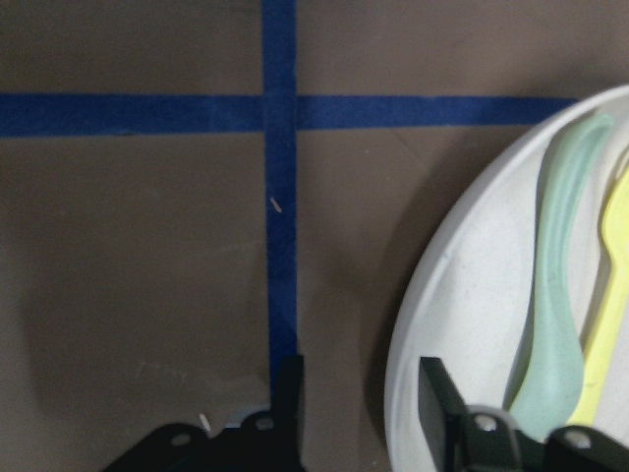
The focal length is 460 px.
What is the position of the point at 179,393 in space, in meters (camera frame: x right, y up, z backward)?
(-0.048, -0.053, -0.153)

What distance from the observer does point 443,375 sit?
0.135m

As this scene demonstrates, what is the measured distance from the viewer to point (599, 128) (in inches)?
6.84

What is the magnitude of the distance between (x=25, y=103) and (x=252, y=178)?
6.2 cm

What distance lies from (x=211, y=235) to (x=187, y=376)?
0.049 meters

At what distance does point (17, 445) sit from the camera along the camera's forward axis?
0.445ft

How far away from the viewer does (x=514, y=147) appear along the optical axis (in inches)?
6.64

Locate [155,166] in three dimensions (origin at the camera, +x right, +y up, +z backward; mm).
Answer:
(-48, 20, -131)

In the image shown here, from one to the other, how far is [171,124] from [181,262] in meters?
0.041

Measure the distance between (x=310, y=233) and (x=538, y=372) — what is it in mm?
124

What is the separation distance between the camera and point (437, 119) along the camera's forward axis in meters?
0.166

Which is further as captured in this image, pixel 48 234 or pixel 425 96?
pixel 425 96

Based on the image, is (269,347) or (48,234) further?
(269,347)

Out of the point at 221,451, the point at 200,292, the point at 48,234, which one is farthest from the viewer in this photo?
the point at 200,292

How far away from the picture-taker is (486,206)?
0.577 feet

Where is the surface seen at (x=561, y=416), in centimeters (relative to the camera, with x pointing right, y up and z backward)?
(11.1, -8.4, -21.2)

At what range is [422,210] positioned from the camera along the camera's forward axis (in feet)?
0.570

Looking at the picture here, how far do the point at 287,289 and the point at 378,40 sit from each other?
0.088 m

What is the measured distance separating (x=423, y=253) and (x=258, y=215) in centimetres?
6.9

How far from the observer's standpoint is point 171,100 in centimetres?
12.8

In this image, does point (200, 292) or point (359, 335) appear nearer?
point (200, 292)

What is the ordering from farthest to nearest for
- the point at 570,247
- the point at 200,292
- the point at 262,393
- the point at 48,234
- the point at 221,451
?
the point at 570,247, the point at 262,393, the point at 200,292, the point at 48,234, the point at 221,451

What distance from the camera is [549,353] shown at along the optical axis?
0.201 m
